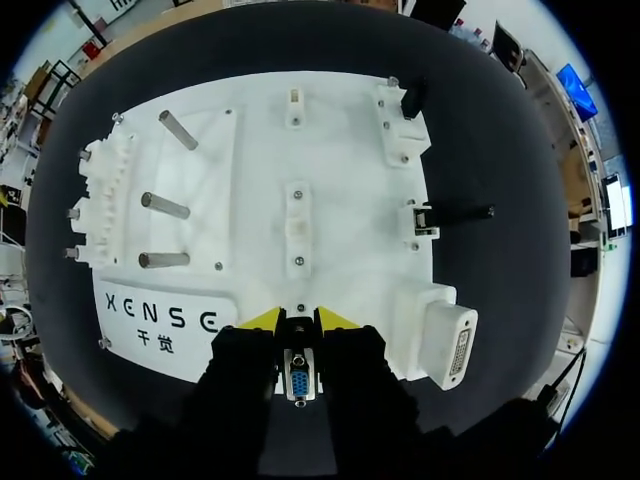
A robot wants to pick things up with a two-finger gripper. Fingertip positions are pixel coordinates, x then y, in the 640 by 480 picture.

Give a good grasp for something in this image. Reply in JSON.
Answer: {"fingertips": [[270, 107], [318, 107]]}

